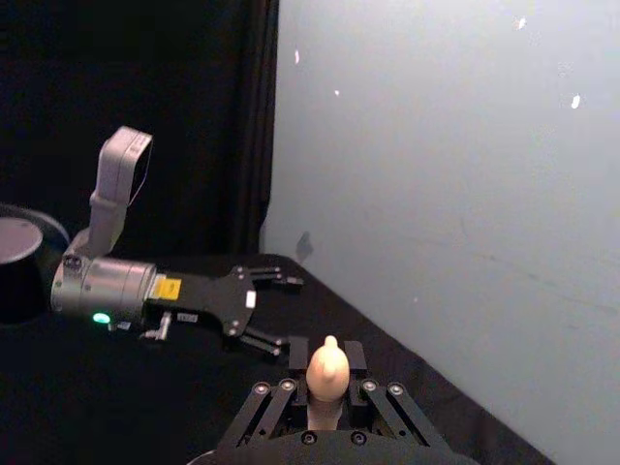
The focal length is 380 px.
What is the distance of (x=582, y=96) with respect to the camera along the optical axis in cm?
36.6

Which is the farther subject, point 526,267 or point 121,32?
point 121,32

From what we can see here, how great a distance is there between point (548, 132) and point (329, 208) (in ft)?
1.372

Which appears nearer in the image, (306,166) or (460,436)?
(460,436)

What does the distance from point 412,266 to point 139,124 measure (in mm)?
682

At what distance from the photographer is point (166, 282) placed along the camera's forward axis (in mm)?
356

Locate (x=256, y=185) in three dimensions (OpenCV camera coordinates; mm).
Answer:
(-132, -120, 971)

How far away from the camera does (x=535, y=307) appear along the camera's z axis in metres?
0.412

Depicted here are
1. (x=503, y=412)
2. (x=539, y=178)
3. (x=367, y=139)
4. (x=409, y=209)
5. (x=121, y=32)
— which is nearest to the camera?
(x=539, y=178)

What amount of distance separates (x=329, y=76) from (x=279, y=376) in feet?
1.823

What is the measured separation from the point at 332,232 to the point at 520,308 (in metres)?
0.384

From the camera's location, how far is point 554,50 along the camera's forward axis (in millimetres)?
386

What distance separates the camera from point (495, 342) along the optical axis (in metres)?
0.453

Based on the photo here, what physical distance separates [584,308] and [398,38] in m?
0.442

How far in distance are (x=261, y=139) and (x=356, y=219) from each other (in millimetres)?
393

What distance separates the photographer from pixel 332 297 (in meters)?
0.713

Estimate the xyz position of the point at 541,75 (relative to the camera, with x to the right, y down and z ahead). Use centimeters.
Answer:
(24.5, -16.6, 39.8)

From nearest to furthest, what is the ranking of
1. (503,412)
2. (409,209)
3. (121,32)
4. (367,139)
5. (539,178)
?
(539,178) → (503,412) → (409,209) → (367,139) → (121,32)

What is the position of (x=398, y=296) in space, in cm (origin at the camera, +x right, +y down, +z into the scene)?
(14.1, 10.0, 59.5)

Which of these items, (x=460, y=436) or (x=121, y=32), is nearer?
(x=460, y=436)

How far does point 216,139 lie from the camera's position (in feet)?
3.120

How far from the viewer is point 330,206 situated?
0.748 metres

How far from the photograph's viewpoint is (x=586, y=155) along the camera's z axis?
1.195 feet
